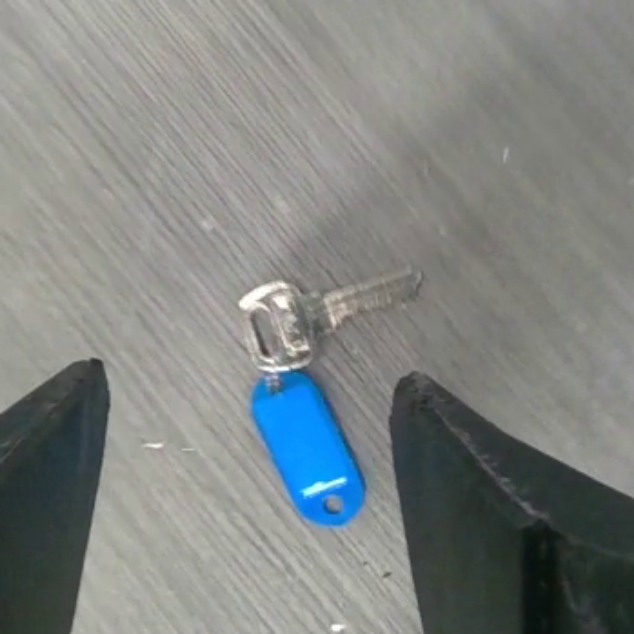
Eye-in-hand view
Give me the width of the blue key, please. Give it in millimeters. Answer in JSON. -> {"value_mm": 22}
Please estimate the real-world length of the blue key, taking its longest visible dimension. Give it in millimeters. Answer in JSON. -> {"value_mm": 45}
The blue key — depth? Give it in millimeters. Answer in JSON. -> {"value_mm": 226}
